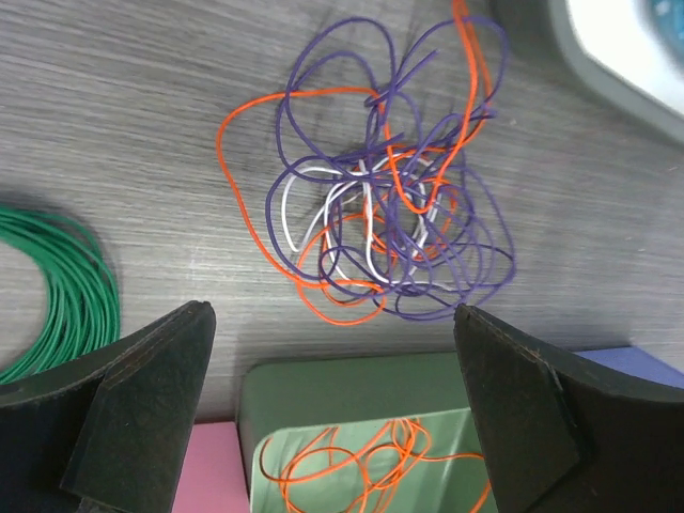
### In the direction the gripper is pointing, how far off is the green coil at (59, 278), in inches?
1.3

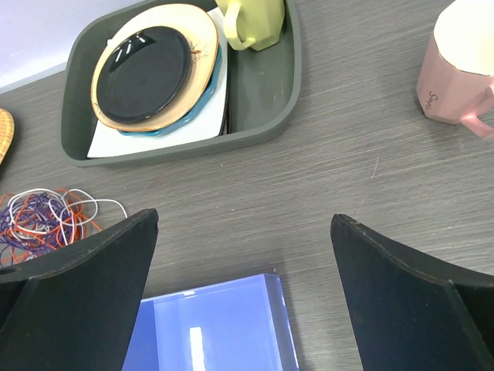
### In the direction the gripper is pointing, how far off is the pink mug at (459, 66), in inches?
5.8

